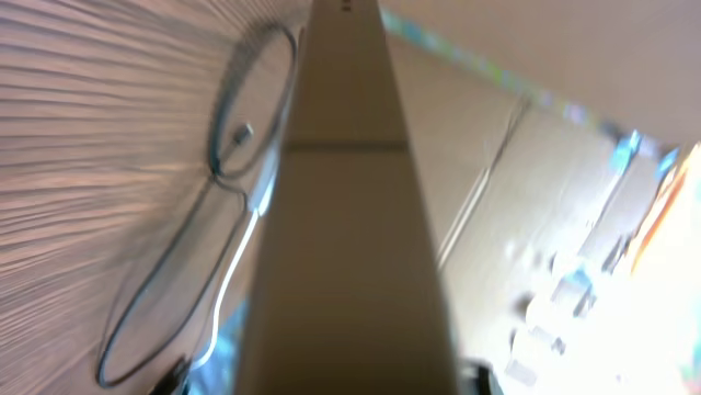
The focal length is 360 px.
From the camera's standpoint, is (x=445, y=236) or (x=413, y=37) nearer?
(x=413, y=37)

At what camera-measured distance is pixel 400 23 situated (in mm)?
860

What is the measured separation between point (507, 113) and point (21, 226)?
957 millimetres

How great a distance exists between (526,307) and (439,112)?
0.595 metres

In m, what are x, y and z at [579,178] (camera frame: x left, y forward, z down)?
(-0.602, 0.930, -0.052)

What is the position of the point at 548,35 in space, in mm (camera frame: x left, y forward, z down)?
(-345, 618, -284)

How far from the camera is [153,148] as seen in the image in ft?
0.841

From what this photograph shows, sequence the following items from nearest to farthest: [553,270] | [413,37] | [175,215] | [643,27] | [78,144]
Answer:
[78,144] → [175,215] → [643,27] → [413,37] → [553,270]

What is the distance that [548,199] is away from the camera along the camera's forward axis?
0.943m

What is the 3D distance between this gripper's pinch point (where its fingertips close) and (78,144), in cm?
18.5

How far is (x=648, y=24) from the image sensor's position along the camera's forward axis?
0.476m

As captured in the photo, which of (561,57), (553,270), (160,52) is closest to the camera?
(160,52)

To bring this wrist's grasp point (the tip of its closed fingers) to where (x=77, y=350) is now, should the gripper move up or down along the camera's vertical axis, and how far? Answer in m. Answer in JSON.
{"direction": "down", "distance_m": 0.086}

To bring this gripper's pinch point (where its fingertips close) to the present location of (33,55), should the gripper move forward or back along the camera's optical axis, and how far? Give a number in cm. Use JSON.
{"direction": "forward", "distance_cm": 5.3}

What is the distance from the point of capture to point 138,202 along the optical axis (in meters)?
0.269

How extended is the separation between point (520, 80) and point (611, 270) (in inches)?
22.69

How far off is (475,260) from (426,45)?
58.3 cm

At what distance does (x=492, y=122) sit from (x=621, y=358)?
769 millimetres

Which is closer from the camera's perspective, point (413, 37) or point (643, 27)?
point (643, 27)

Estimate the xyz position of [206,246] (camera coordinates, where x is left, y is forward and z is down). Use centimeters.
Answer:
(18.8, 46.1, 6.3)

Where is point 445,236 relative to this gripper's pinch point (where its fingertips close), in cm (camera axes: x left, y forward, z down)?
(-25.7, 87.9, 7.1)

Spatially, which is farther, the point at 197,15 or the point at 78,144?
the point at 197,15

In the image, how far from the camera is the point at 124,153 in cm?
22.8

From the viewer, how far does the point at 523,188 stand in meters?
0.942

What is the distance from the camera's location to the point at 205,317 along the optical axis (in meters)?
0.618

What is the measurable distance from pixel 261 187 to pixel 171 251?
209mm

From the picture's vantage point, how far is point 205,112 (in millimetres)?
304
